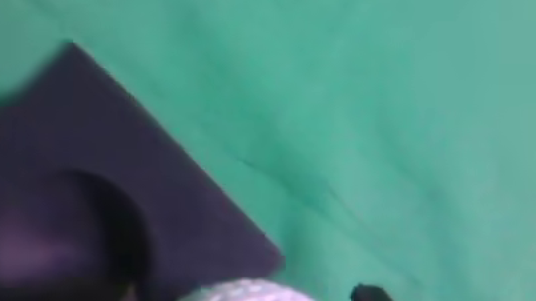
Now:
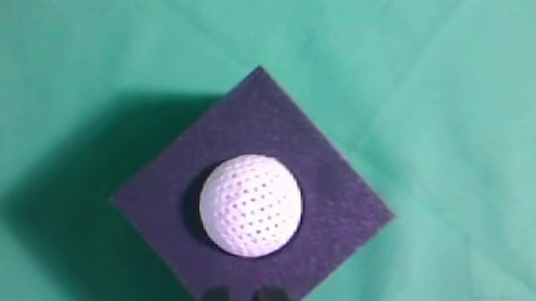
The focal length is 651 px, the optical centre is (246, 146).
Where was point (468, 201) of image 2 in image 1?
[410, 229]
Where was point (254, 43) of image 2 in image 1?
[117, 27]
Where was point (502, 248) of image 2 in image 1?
[457, 291]
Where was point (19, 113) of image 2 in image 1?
out of view
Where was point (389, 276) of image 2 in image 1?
out of view
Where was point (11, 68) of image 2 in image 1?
out of view
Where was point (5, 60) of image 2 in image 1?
out of view
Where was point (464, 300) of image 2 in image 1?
out of view
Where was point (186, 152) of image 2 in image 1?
out of view
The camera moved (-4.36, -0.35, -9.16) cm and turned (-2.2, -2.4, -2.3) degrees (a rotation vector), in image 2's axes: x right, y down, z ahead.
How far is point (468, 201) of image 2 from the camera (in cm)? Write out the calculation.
Same point in image 1: (410, 229)
Lens distortion: small
With the camera's turn undone = (410, 229) rotated by (2.2, 2.4, 2.3) degrees = (436, 212)
Parallax in x = 436 − 468 = -32 px
Pixels from centre = 436 − 246 = 190 px
Depth = (focal length × move right − pixels from centre × move ahead) / parallax = (651 × (-4.36) − 190 × (-9.16)) / (-32) = (-2838.36 − (-1740.4)) / (-32) = -1097.96 / (-32) = 34.3 cm
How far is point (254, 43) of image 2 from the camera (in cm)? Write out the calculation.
Same point in image 1: (117, 27)
Lens distortion: small
With the camera's turn undone = (117, 27) rotated by (2.2, 2.4, 2.3) degrees = (150, -3)
Parallax in x = 150 − 254 = -104 px
Pixels from centre = 150 − 246 = -96 px
Depth = (focal length × move right − pixels from centre × move ahead) / parallax = (651 × (-4.36) − (-96) × (-9.16)) / (-104) = (-2838.36 − 879.36) / (-104) = -3717.72 / (-104) = 35.7 cm
